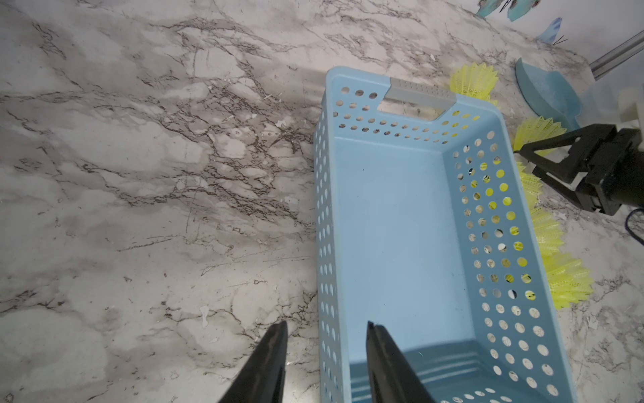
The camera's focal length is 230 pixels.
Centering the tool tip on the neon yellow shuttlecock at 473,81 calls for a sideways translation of eight inches to the right.
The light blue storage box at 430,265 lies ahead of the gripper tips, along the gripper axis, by six inches.
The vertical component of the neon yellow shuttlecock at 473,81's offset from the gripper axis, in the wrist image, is four inches up.
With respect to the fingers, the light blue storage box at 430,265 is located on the right.
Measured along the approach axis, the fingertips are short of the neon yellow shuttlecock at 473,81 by twelve inches.
